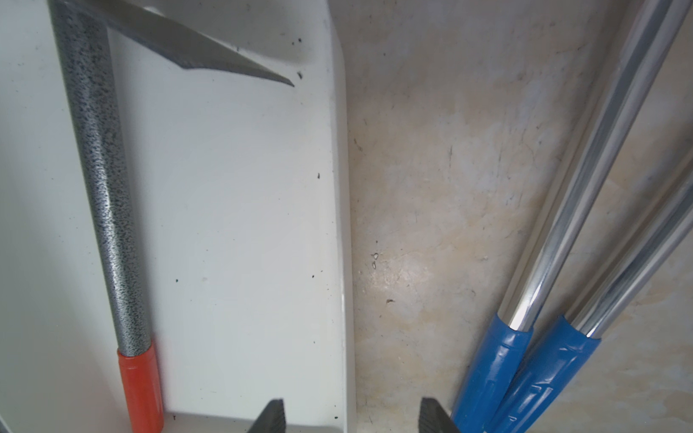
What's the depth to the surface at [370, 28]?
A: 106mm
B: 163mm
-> B
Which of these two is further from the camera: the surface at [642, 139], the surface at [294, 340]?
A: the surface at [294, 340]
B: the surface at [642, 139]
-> A
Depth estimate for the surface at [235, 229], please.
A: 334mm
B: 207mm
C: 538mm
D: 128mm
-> B
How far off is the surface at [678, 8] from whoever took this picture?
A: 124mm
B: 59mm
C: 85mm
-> A
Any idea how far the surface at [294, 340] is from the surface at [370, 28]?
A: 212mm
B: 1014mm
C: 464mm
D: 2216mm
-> A
